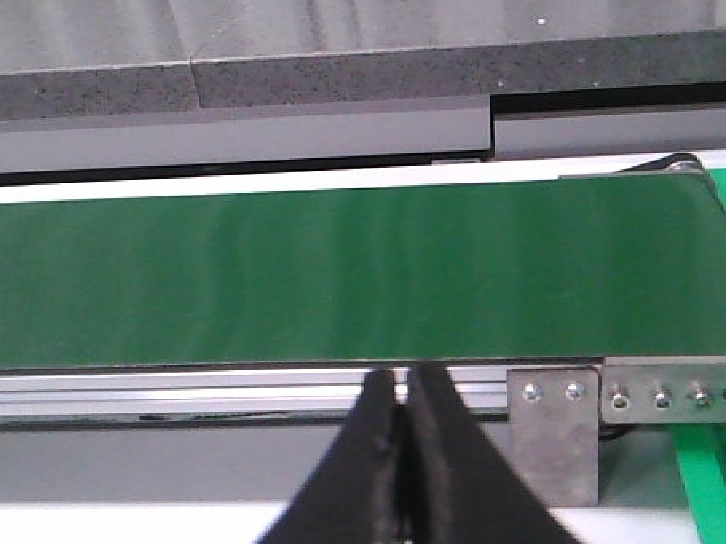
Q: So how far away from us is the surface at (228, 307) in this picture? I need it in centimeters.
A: Its depth is about 34.8 centimeters.
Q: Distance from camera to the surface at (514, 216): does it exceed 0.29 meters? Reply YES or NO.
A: YES
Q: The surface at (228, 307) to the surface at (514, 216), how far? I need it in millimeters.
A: I'd say 146 millimeters.
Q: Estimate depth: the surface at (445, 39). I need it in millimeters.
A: The camera is 573 millimeters from the surface at (445, 39).
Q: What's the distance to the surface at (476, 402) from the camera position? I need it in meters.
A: Maybe 0.301 meters.
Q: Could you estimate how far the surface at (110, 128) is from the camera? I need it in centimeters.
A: 64.0 centimeters or so.
